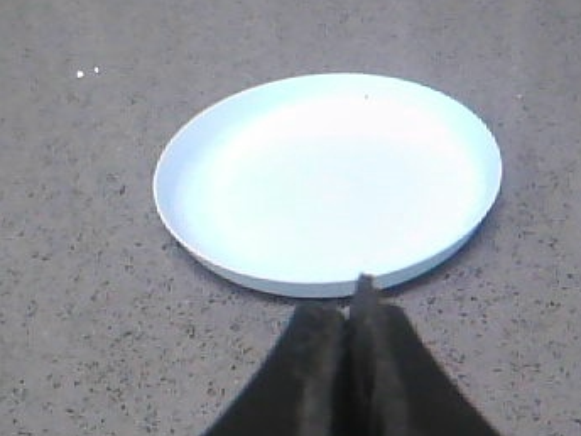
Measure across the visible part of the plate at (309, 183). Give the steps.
Actual size: about 18.0 cm
Edges: (154, 185), (499, 185)
Size in the image = 499 - 154 = 345 px
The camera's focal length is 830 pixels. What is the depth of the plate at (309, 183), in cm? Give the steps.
Depth = focal length * actual size / size in the image = 830 * 18.0 / 345 = 43.3 cm
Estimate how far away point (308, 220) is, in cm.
43.7
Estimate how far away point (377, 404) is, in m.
0.091
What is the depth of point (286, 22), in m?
0.627
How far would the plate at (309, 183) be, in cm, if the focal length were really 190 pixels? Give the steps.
Depth = focal length * actual size / size in the image = 190 * 18.0 / 345 = 9.9 cm
